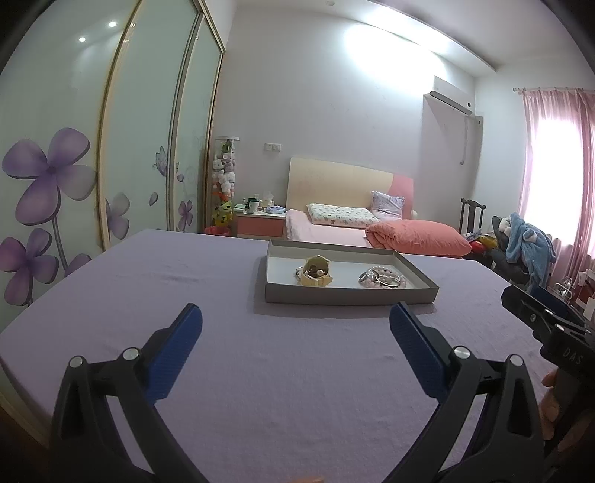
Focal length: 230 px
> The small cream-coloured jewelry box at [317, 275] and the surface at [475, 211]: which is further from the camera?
The surface at [475, 211] is the farther one.
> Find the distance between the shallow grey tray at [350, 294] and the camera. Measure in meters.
About 0.350 meters.
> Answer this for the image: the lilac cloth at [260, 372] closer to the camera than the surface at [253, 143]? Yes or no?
Yes
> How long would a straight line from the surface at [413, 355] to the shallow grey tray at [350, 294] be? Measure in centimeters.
approx 27.4 centimeters
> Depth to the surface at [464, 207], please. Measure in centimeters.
227.1 centimeters from the camera.
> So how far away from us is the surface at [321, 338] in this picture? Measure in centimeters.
The surface at [321, 338] sits about 28.2 centimeters away.
